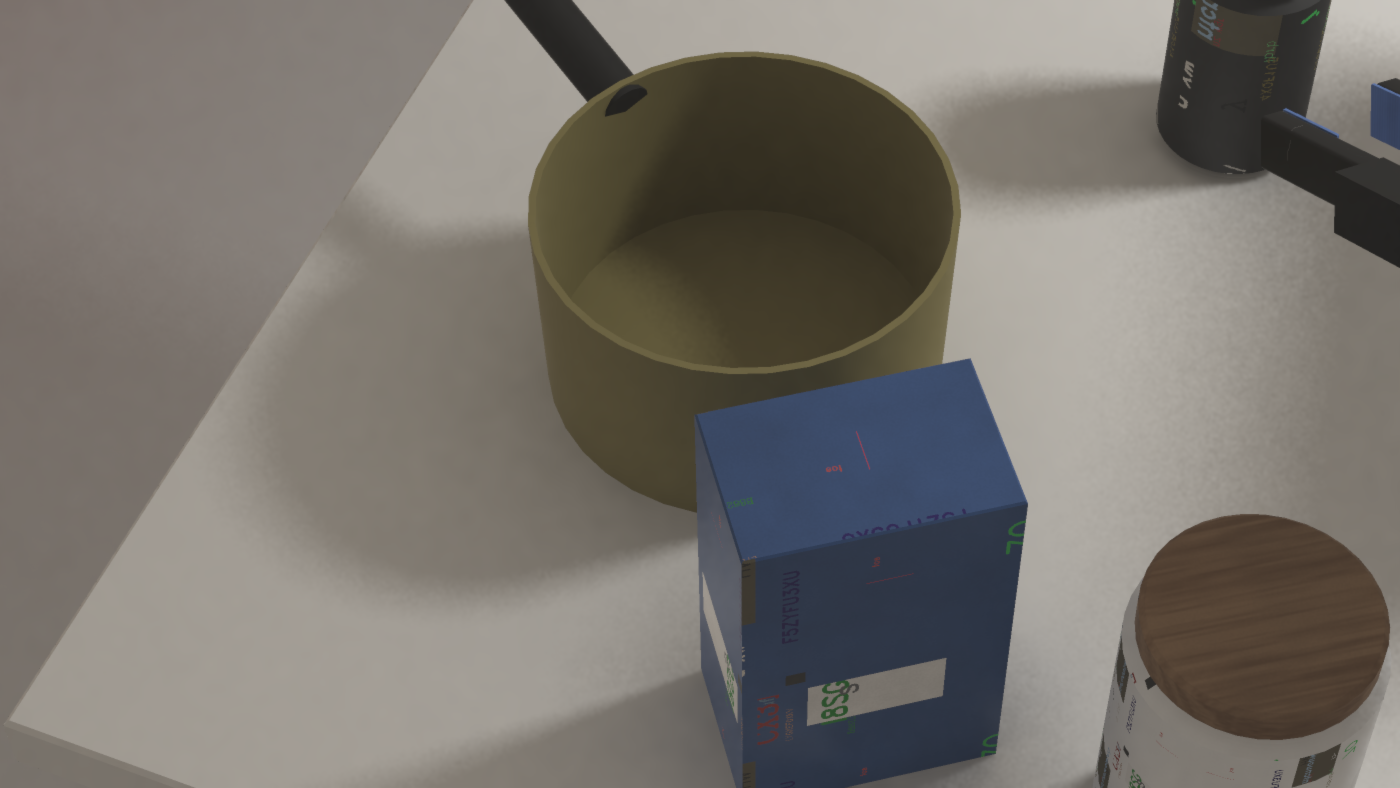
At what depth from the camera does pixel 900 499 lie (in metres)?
0.938

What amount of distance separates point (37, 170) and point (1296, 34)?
1392mm

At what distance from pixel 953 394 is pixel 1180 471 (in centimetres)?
21.1

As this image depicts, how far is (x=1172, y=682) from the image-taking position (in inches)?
35.83

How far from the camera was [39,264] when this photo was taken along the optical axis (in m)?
2.255

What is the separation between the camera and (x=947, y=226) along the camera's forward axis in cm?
112.7

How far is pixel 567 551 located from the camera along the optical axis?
1.124 m

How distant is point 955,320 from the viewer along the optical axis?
1195 mm

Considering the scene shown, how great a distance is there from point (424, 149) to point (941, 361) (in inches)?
10.42

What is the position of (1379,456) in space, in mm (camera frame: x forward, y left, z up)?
(1147, -276, -25)

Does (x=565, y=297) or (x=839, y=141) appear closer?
(x=565, y=297)

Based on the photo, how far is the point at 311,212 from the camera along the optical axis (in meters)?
2.285

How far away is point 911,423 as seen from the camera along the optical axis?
958 mm

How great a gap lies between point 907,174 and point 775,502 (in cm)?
26.3

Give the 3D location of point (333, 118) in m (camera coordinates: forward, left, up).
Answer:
(2.350, 0.305, 0.229)

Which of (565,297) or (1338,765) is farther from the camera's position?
(565,297)

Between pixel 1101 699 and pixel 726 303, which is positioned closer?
pixel 1101 699

